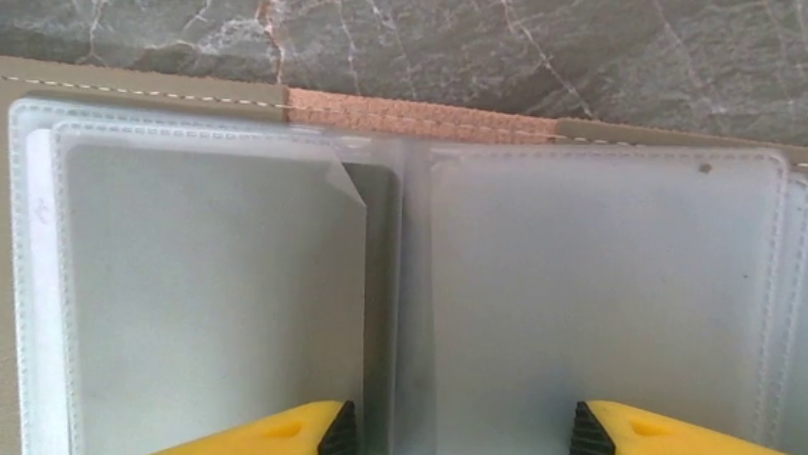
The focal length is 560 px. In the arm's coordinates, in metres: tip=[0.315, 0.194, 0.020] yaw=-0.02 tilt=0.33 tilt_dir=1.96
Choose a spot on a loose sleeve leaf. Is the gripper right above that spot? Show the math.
Loose sleeve leaf: at (376, 348)
Spot straight below the gripper: (467, 424)
Gap right in the image ≈ -0.014 m
Gap up in the image ≈ 0.014 m
Image right, in the arm's axes = (cos(yaw), sin(yaw)) = (cos(-0.02), sin(-0.02)) = (1.000, -0.020)
Image up, in the arm's axes = (-sin(yaw), cos(yaw)) = (0.020, 1.000)
Move = gap right × image right + gap up × image up = -0.014 × (1.000, -0.020) + 0.014 × (0.020, 1.000) = (-0.014, 0.014) m
Target = tip + move = (0.315, 0.194) + (-0.014, 0.014) = (0.301, 0.208) m
Length of the move = √((-0.014)² + 0.014²) = 0.01980 m
Lined up (within 0.02 m)? 0.01980 < 0.02, so yes
